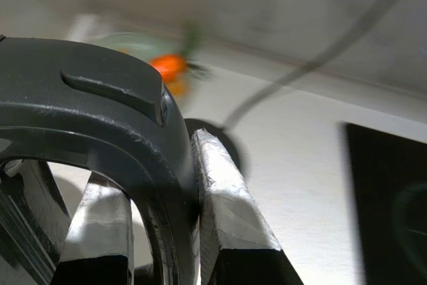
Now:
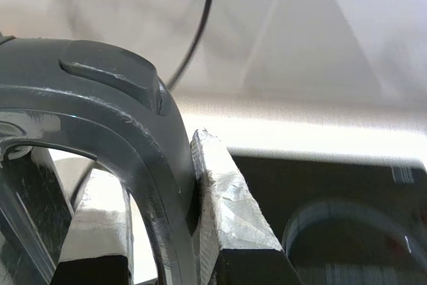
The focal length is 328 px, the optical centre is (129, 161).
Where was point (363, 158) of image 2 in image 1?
out of view
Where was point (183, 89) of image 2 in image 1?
[336, 65]
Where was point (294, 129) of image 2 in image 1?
[421, 122]
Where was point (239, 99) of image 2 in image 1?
[380, 85]
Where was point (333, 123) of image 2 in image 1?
out of view
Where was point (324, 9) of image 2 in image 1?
out of view
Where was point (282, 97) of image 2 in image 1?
[420, 90]
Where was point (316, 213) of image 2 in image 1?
out of view
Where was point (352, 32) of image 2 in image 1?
out of view
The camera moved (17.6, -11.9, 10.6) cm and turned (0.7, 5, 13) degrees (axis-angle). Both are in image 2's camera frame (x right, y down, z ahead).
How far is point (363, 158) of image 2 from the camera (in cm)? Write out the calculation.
In image 1: out of view, so can't triangulate
Estimated depth: about 48.2 cm
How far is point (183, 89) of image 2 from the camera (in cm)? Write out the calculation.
In image 1: (336, 65)
Lens distortion: small
With the camera's turn undone = (336, 65) rotated by (-0.7, -5, -13) degrees = (273, 35)
Shift in x = 273 - 183 = 90 px
Pixels from centre = 273 - 129 = 144 px
Depth = (focal length * move right - pixels from centre * move ahead) / shift = (328 * 17.6 - 144 * 10.6) / 90 = (5772.8 - 1526.4) / 90 = 4246.4 / 90 = 47.2 cm
